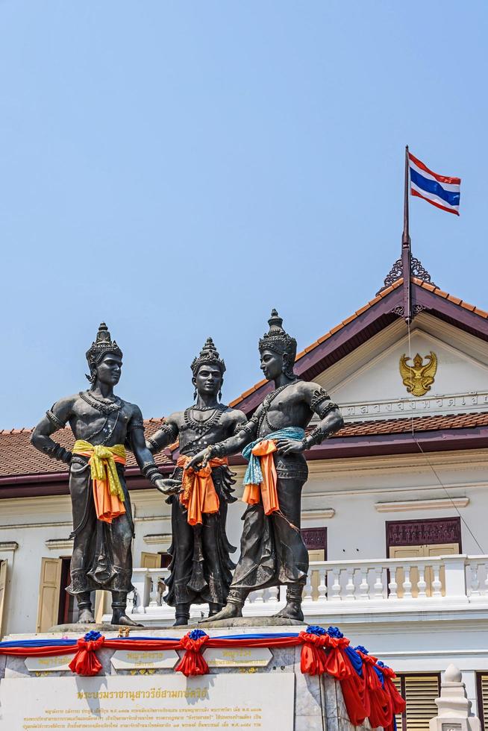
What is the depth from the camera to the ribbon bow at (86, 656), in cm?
911.7
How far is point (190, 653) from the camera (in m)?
8.84
